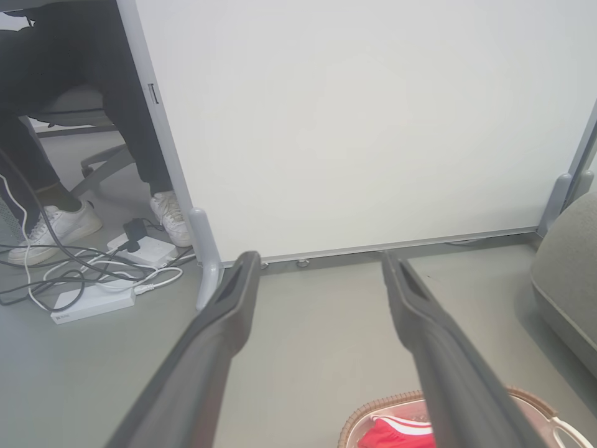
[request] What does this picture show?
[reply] A gripper's two dark fingers reach over a grey floor towards a basket holding red fabric, with a white panel behind and a seated person's legs near tangled cables on the left.
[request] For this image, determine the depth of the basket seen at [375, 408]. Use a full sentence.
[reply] Measured from the camera, the basket seen at [375, 408] is 39.2cm away.
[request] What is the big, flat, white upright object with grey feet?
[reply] A whiteboard or partition panel
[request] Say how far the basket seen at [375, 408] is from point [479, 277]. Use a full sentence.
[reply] The direct distance between the basket seen at [375, 408] and point [479, 277] works out to 56.7cm.
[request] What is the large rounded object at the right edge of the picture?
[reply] A grey padded seat or cushion
